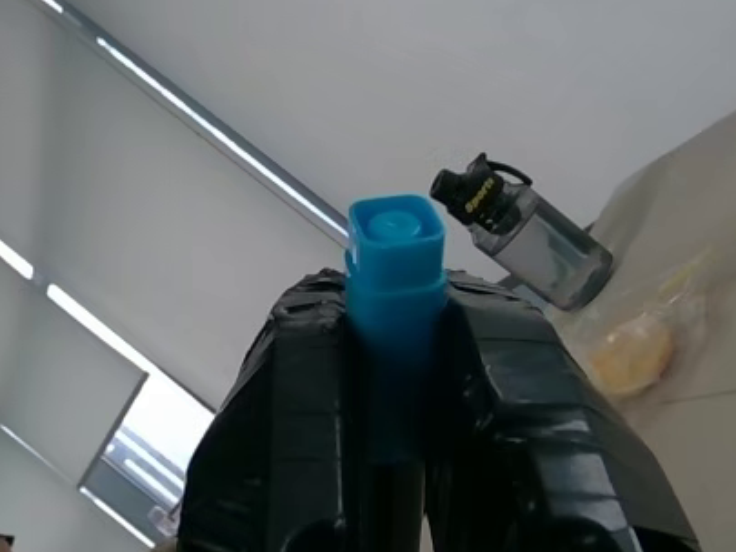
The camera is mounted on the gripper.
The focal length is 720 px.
Operator: Quick one: depth of the spot at column 696, row 389 in inches? Return JSON.
Robot: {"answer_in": 18.9}
Operator: How far does the camera sit from the spot at column 375, row 413 in inches? Return JSON.
Robot: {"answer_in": 3.2}
Operator: Let me know the depth of the spot at column 520, row 333. Use inches. Return JSON.
Robot: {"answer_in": 3.0}
Operator: How far back is the spot at column 682, row 309 relative to the spot at column 238, row 391, as seen by the camera in inches? Return JSON.
Robot: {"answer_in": 17.2}
Operator: How far apart, point to point, are the spot at column 520, row 333 and the spot at column 682, row 309 in inches? Return JSON.
Robot: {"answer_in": 18.7}
Operator: Of the spot at column 491, row 247 and the spot at column 546, row 338, which one is farther from the camera? Return JSON.
Robot: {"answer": "spot at column 491, row 247"}
Operator: Compute the norm of the vector from the spot at column 546, row 338 to the spot at column 238, row 391. Use inches. Return JSON.
Robot: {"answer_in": 1.2}
